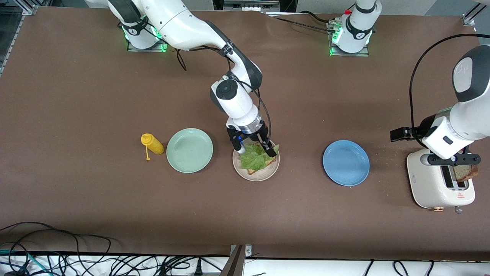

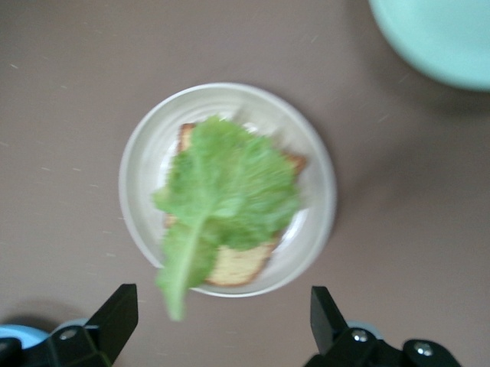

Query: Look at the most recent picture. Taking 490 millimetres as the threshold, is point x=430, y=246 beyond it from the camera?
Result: no
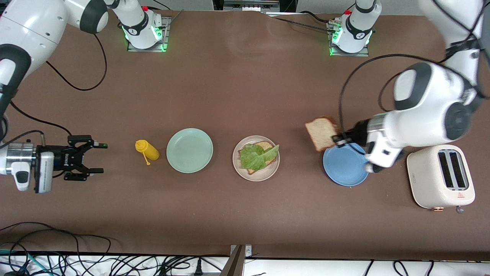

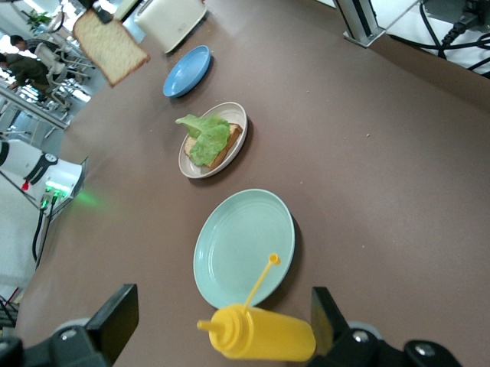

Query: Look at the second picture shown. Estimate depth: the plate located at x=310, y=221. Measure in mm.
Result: 268 millimetres
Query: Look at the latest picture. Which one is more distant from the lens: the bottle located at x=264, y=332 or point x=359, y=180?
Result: point x=359, y=180
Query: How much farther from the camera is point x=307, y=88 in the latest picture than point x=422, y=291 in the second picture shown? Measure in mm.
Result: 308 millimetres
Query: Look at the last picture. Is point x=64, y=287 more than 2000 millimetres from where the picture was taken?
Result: no
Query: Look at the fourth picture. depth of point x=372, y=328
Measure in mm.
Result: 329 millimetres
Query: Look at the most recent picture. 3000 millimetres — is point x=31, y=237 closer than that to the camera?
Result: yes
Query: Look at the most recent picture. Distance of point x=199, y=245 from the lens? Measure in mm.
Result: 528 millimetres
